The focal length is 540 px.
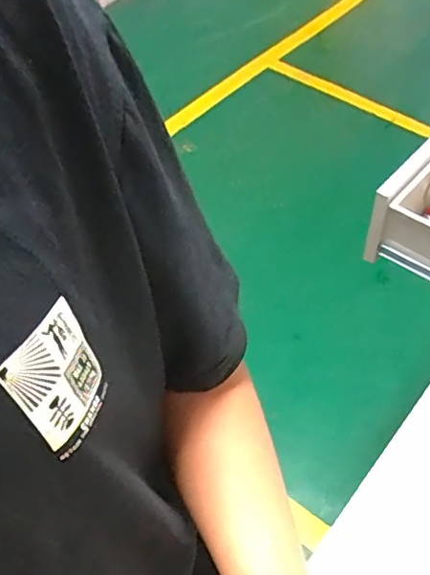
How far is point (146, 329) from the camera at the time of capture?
12.86 inches

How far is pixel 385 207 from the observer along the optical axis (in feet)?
2.927

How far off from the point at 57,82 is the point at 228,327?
20.9 centimetres

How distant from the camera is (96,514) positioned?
26.2cm

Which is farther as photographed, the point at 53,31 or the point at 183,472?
the point at 183,472

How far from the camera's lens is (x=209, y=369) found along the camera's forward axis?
38.4 cm

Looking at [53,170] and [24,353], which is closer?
[24,353]

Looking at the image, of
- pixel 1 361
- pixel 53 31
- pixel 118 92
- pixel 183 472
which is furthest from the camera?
pixel 183 472

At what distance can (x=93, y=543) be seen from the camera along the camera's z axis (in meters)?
0.264

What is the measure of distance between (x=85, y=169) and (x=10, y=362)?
9.1 cm

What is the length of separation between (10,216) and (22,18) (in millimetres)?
71

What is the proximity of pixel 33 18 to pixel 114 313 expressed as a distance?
0.125 meters

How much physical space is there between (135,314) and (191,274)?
0.057 m

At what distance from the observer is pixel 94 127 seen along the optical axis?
0.260 m

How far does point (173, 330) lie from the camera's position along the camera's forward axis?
1.148 ft

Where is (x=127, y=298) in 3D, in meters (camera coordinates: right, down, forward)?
(-0.045, 0.008, 0.301)

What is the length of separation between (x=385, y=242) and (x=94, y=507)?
781 mm

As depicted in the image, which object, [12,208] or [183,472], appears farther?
[183,472]

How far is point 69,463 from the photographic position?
9.36 inches

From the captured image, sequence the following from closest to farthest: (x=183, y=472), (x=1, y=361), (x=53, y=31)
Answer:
(x=1, y=361), (x=53, y=31), (x=183, y=472)

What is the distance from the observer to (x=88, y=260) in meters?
0.266

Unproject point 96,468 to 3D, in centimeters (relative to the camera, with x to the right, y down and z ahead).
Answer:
(-5.5, 8.5, 25.5)

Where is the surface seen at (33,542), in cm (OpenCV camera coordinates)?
(-7.8, 11.0, 23.3)
